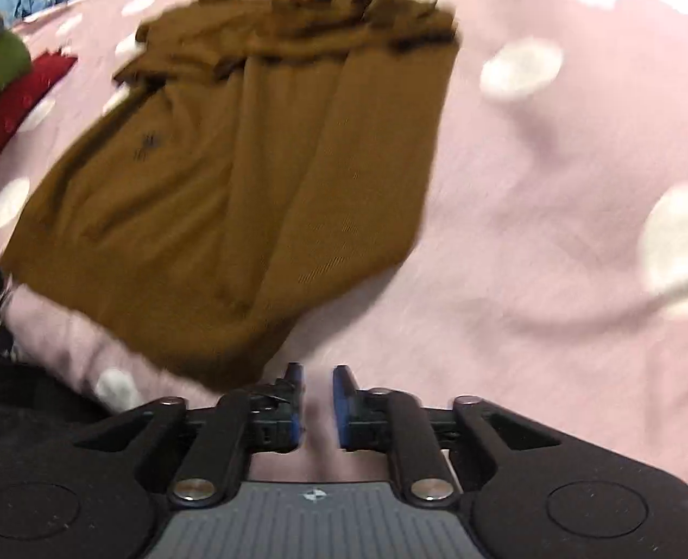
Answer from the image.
1. depth of point 124,184
I need it in inches.
10.9
2. Estimate the camera's range to point 453,439. I need it in inches.
3.4
3. Tell me which of point 338,472 and point 195,190 sits nearer to the lens.
point 338,472
4. checking depth order, point 588,2 or point 486,228 nearer the camera?
point 486,228
5. From where this photo was taken, how far away is point 374,84? I need it in inches.
11.1
6. Measure point 338,472 to point 195,190, straight line. I need it in inches.
7.9
